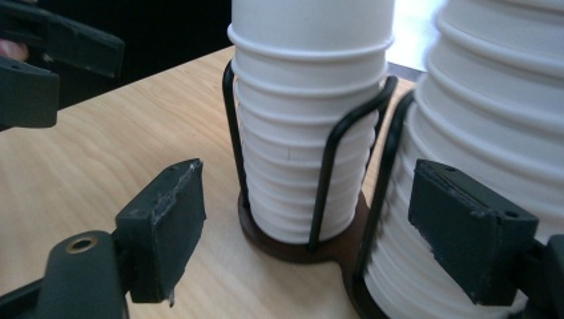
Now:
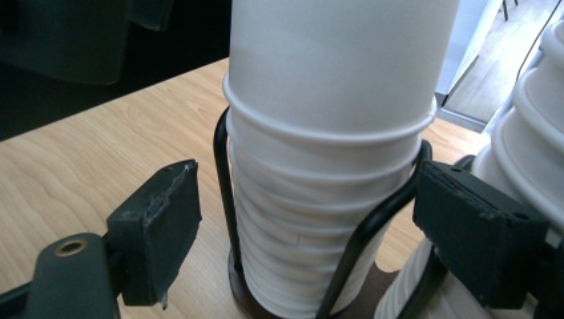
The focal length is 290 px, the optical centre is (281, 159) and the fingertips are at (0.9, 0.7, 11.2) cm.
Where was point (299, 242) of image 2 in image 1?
[290, 155]
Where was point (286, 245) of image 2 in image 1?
[280, 165]
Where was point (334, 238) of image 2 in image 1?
[316, 150]
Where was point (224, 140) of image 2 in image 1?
[230, 82]
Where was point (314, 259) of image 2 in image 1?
[302, 174]
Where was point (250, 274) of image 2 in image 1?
[255, 203]
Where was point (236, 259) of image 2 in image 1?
[244, 199]
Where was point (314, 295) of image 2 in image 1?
[305, 213]
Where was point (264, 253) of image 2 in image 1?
[264, 181]
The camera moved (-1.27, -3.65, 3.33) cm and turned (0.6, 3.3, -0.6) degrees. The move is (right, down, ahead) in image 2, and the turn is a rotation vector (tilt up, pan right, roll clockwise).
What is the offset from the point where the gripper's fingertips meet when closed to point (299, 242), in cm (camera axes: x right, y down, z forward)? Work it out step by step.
Same point in image 1: (290, 155)
Lens distortion: small
Without the rotation = (290, 155) rotated by (-0.6, -3.3, 0.6) degrees = (273, 158)
Shift in y = 158 - 242 = -84 px
Pixels from centre = 158 - 159 = -1 px
Depth = (focal length * move down - pixels from centre * move ahead) / shift = (290 * (-3.65) - (-1) * 3.33) / (-84) = (-1058.5 - (-3.33)) / (-84) = -1055.17 / (-84) = 12.6 cm
Right of the camera = (x - centre x) * depth / focal length = (299 - 281) * 12.6 / 290 = 0.8 cm
Down from the camera = (y - centre y) * depth / focal length = (242 - 159) * 12.6 / 290 = 3.6 cm
From the fingertips = (right, down, depth) - fingertips = (0.8, 3.6, 12.6) - (0.9, 0.7, 11.2) = (-0.1, 2.9, 1.4) cm
Between the fingers? no
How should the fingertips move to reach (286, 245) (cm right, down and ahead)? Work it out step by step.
Same point in image 1: (280, 165)
Lens distortion: small
Without the rotation = (280, 165) rotated by (-0.6, -3.3, 0.6) degrees = (263, 168)
Shift in y = 168 - 245 = -77 px
Pixels from centre = 168 - 159 = 9 px
Depth = (focal length * move down - pixels from centre * move ahead) / shift = (290 * (-3.65) - 9 * 3.33) / (-77) = (-1058.5 - 29.97) / (-77) = -1088.47 / (-77) = 14.1 cm
Right of the camera = (x - centre x) * depth / focal length = (286 - 281) * 14.1 / 290 = 0.2 cm
Down from the camera = (y - centre y) * depth / focal length = (245 - 159) * 14.1 / 290 = 4.2 cm
From the fingertips = (right, down, depth) - fingertips = (0.2, 4.2, 14.1) - (0.9, 0.7, 11.2) = (-0.7, 3.5, 2.9) cm
Between the fingers? no
